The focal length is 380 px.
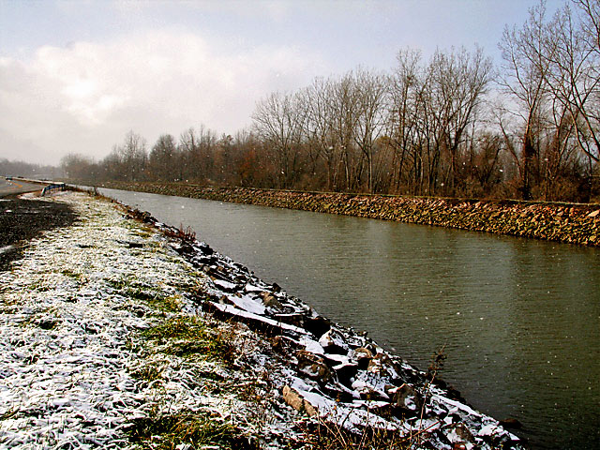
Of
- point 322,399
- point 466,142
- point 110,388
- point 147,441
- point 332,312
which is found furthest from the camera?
point 466,142

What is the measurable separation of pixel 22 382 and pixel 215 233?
581 inches

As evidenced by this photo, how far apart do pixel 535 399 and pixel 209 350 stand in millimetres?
3863

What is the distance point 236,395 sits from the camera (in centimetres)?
294

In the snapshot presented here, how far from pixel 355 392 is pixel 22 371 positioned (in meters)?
2.85

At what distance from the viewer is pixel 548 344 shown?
608 centimetres

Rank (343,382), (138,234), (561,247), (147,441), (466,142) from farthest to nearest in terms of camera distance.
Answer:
(466,142) > (561,247) > (138,234) > (343,382) > (147,441)

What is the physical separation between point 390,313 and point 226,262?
4.42 metres

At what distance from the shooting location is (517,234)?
18484 mm

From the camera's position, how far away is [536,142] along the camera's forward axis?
2719 cm

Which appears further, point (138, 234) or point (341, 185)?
point (341, 185)

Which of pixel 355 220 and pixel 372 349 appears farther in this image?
pixel 355 220

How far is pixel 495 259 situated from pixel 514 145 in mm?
21589

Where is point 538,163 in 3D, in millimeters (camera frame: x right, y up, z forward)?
(16448, 4233, 26266)

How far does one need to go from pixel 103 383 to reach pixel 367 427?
194 centimetres

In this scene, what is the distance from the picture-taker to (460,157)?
3594 cm

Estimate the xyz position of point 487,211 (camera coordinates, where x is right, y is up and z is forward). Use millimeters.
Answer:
(10063, 731, 20500)

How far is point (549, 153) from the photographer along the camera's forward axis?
25.2m

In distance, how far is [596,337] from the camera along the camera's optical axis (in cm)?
639

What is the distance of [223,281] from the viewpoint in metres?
7.00

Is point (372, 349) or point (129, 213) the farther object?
point (129, 213)

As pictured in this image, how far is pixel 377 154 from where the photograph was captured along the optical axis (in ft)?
152

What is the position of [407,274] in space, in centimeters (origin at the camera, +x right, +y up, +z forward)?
(293, -134, 1040)
